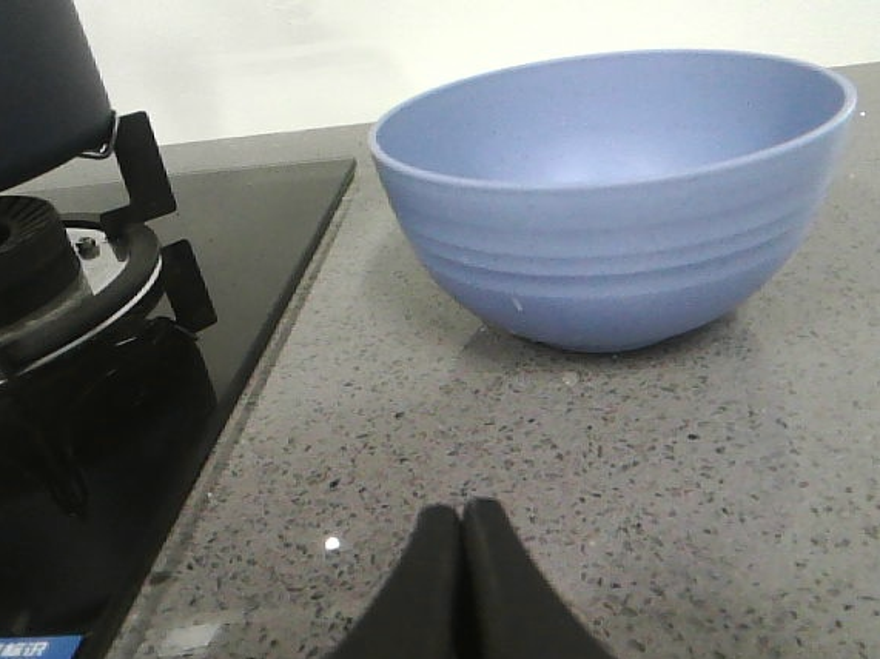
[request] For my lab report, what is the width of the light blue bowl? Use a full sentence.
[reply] The true width of the light blue bowl is 4.8 inches.
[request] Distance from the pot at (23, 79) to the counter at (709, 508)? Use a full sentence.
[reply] Measured in 3D, the distance from the counter to the pot is 10.7 inches.
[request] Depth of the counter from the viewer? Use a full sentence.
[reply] In this image, the depth of the counter is roughly 7.4 inches.
